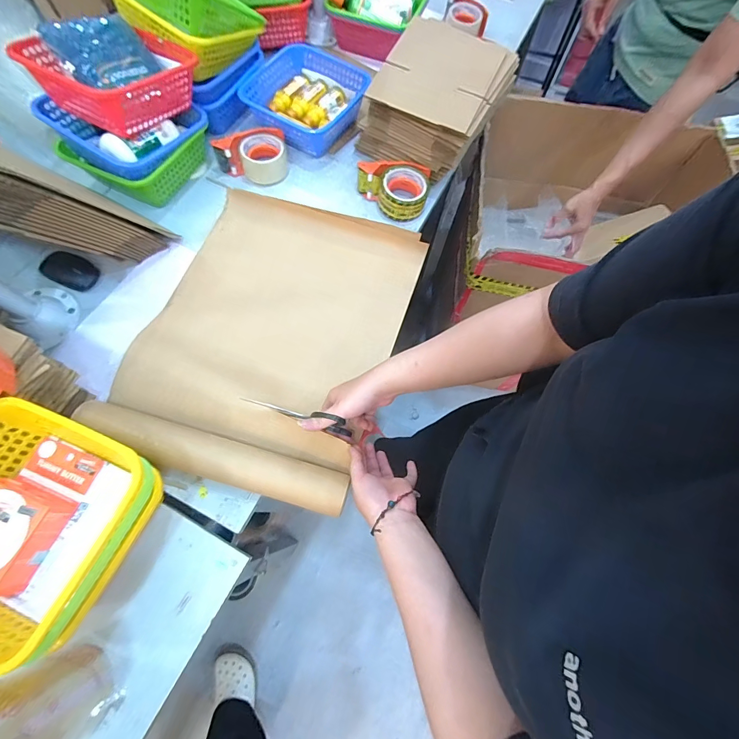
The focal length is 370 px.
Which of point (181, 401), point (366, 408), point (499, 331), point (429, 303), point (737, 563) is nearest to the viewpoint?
point (737, 563)

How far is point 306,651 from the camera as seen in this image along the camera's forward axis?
3.679 feet

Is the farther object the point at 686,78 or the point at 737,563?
the point at 686,78

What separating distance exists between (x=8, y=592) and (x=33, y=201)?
468 mm

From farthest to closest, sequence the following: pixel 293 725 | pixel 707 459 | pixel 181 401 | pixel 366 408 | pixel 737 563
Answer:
pixel 293 725, pixel 181 401, pixel 366 408, pixel 707 459, pixel 737 563

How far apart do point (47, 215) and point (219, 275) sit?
10.04 inches

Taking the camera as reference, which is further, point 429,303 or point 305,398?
point 429,303

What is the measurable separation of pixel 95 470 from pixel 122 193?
1.946 ft

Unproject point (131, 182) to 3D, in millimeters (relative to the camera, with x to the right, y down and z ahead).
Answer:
(-433, -339, 669)

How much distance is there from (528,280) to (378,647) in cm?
117.0

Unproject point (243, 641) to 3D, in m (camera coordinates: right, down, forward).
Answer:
(-0.377, 0.812, 1.100)

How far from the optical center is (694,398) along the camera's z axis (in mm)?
189

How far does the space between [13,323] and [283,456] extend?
19.54 inches

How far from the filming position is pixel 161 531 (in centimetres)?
52.9

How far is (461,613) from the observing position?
0.353m

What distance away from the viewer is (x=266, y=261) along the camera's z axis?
72.1cm

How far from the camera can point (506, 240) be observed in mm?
1169

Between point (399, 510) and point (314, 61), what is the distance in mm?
966

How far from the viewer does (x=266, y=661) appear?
1088 mm

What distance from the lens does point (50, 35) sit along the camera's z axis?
1.947ft

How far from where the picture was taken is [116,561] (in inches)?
17.29

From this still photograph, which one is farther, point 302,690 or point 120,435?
point 302,690

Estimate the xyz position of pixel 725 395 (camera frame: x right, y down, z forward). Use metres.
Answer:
(0.173, 0.013, 0.179)
